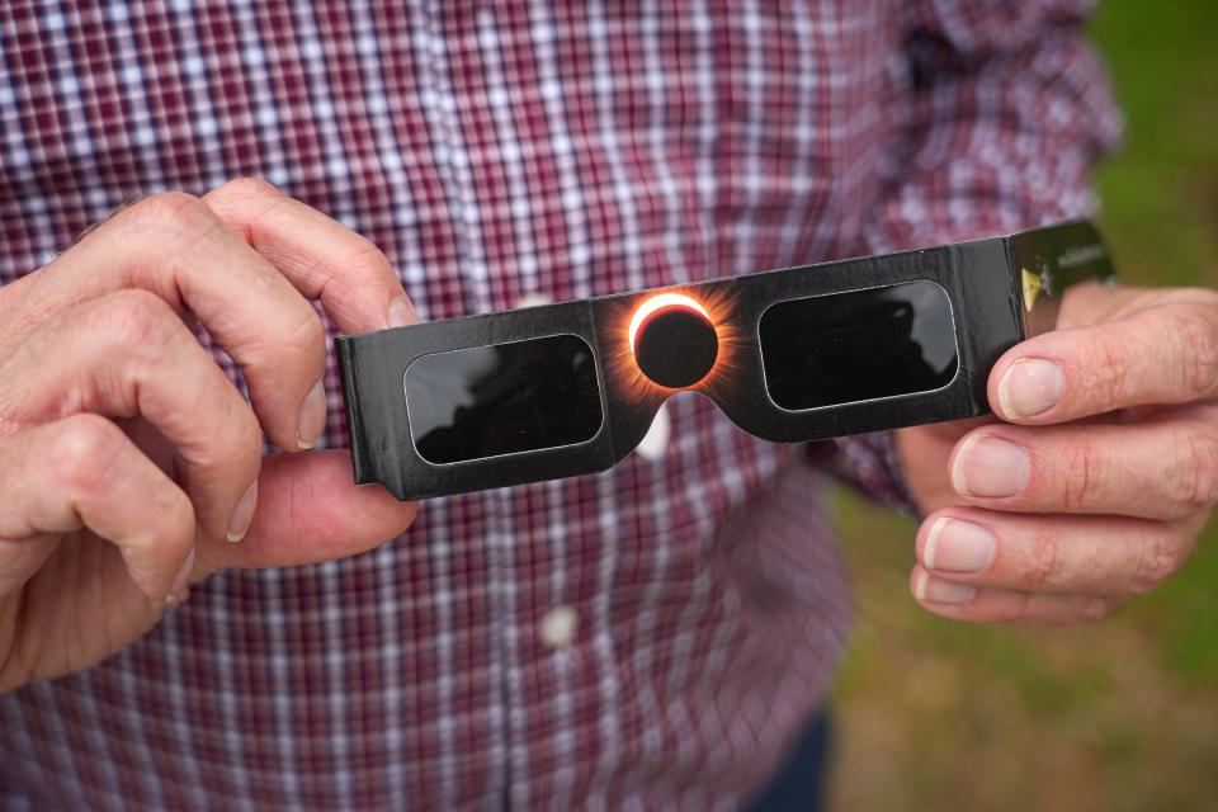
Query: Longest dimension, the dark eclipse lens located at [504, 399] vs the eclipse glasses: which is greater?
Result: The eclipse glasses.
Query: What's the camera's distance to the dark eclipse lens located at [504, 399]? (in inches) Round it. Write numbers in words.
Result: Twelve inches.
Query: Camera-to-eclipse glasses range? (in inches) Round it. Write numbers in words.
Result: Twelve inches.
